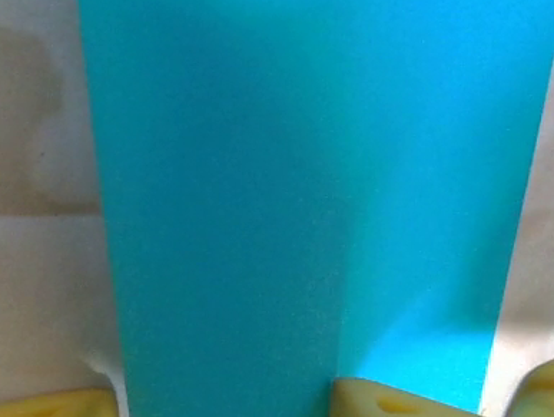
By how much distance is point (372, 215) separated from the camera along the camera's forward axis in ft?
0.316

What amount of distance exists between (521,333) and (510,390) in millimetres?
19

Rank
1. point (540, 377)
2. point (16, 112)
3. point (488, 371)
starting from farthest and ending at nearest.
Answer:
point (488, 371), point (540, 377), point (16, 112)

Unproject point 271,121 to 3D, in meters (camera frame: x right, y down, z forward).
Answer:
(-0.001, -0.012, 0.078)

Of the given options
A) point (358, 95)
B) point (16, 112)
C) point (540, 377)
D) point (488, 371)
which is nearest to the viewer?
point (16, 112)

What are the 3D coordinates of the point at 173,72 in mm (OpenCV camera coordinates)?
(-13, -17, 69)

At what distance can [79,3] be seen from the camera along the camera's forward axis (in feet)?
0.203

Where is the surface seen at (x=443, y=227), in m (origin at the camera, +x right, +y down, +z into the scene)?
(0.031, 0.003, 0.109)

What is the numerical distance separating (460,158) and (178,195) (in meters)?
0.054

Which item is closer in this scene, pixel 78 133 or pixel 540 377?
pixel 78 133

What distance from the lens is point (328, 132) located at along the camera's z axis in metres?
0.084

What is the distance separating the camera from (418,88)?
91mm

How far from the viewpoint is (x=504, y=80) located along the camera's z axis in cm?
10.3

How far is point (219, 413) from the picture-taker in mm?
92

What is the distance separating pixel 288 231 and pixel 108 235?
0.089ft

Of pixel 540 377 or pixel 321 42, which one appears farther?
pixel 540 377

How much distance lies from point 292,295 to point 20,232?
43 millimetres

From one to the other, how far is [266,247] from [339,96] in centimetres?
2.5

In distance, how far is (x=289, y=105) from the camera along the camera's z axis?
0.259ft

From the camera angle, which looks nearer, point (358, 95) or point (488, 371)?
point (358, 95)

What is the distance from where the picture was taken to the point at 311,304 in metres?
0.095

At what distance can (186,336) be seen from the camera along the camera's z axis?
0.085 metres

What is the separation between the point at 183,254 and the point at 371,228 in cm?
3.4
